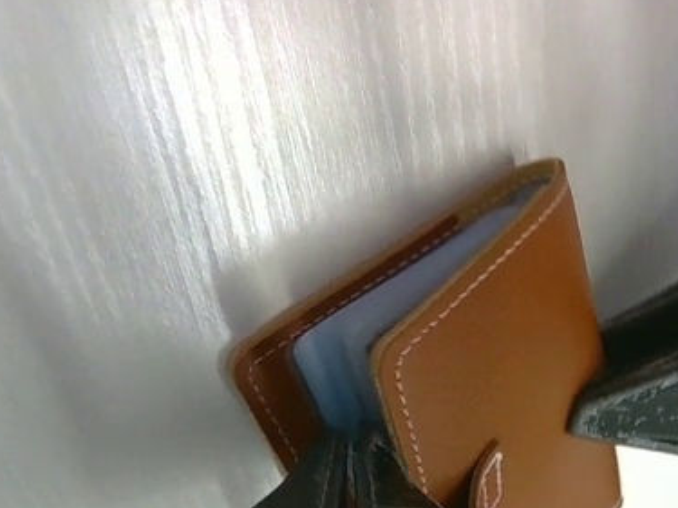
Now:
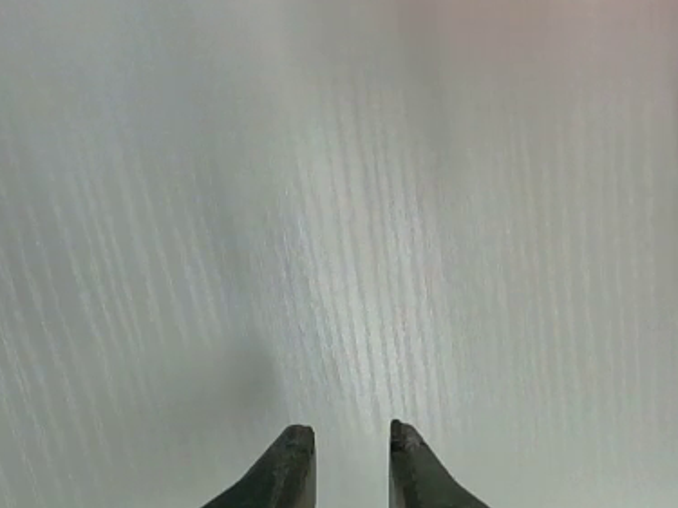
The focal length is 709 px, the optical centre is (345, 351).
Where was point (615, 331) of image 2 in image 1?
hidden
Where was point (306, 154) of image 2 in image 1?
[25, 90]
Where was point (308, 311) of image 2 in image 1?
[76, 334]
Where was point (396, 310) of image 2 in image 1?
[213, 307]
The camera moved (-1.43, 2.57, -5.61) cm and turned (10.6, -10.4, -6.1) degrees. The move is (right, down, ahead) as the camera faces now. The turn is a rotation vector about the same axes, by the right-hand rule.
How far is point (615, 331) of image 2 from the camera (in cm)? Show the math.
Same point in image 1: hidden, so can't triangulate
Estimated depth: about 21.4 cm
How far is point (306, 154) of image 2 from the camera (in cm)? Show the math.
Same point in image 1: (25, 90)
Lens distortion: small
With the camera's turn undone = (25, 90) rotated by (-10.6, 10.4, 6.1) degrees = (201, 219)
Shift in x = 201 - 306 = -105 px
Pixels from centre = 201 - 345 = -144 px
Depth = (focal length * move right - pixels from centre * move ahead) / shift = (709 * (-1.43) - (-144) * (-5.61)) / (-105) = (-1013.87 - 807.84) / (-105) = -1821.71 / (-105) = 17.3 cm
